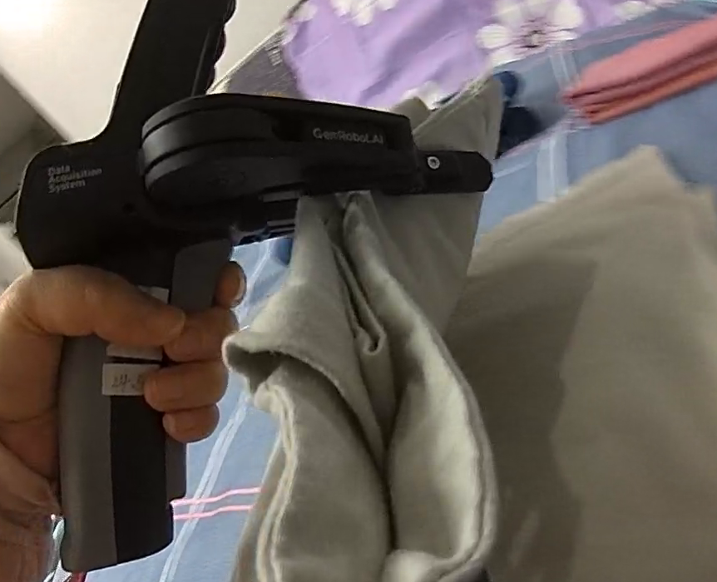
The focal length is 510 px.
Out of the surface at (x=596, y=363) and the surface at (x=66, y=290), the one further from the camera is the surface at (x=596, y=363).
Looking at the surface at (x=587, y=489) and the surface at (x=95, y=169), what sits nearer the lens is the surface at (x=95, y=169).
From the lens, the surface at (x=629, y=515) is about 5 inches away.
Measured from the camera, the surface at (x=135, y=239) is 5 inches away.
